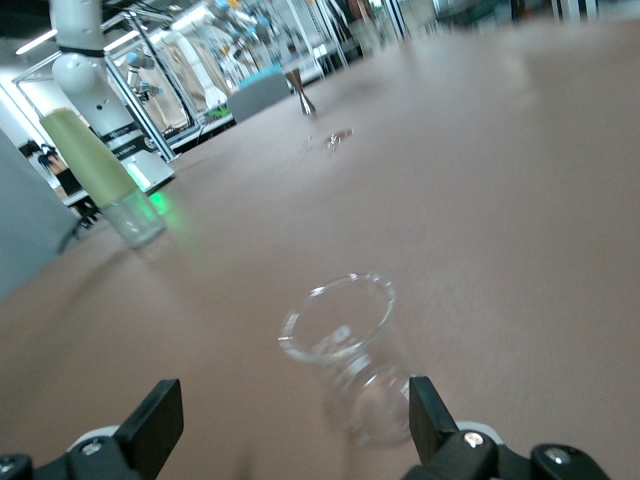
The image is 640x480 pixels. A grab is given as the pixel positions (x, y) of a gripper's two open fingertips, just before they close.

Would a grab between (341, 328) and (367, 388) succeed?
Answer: Yes

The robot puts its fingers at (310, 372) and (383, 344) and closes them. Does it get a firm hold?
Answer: No

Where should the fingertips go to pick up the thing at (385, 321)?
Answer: [[339, 333], [354, 388]]

